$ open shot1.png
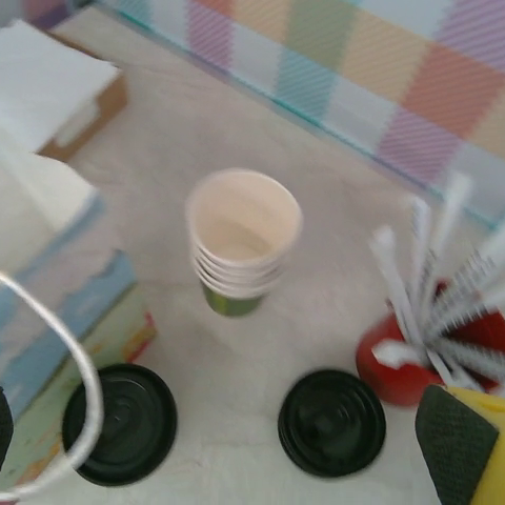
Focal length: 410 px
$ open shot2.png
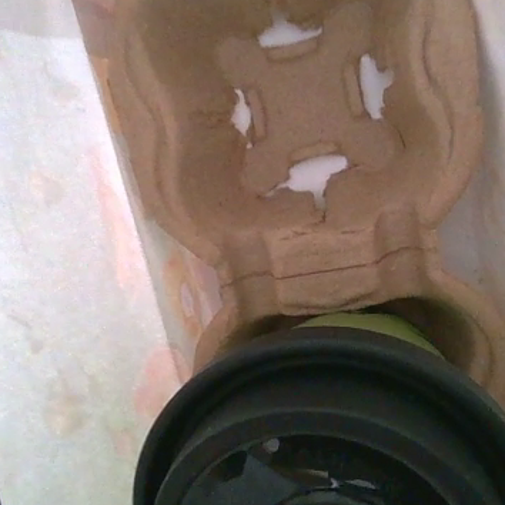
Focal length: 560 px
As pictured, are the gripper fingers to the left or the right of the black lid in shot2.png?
Left.
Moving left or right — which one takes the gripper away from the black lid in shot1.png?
Left.
